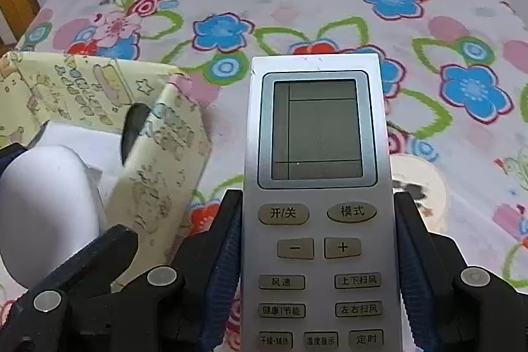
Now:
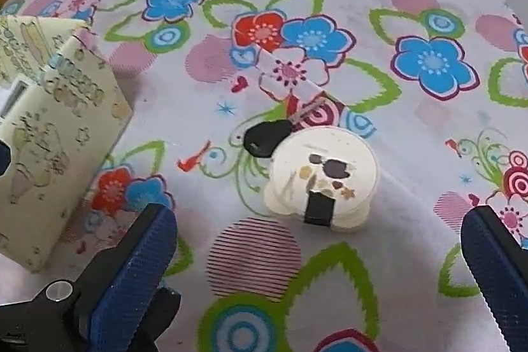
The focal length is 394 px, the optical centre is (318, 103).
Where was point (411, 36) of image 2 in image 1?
[452, 64]
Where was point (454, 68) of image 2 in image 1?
[491, 94]
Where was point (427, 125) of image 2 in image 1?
[477, 147]
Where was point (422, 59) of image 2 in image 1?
[464, 86]
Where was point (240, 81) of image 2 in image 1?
hidden
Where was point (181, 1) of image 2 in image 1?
[231, 30]
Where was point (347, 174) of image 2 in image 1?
[423, 195]
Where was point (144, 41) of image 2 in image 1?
[203, 72]
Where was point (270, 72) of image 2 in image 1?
hidden
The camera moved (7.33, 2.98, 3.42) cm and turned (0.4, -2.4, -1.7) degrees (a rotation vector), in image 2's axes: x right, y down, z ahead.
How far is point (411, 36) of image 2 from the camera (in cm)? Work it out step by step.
Match in image 1: (452, 64)
Lens distortion: too large to triangulate
Estimated depth ~ 36.9 cm
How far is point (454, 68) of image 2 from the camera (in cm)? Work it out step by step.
Match in image 1: (491, 94)
Lens distortion: too large to triangulate
Estimated depth ~ 33.8 cm
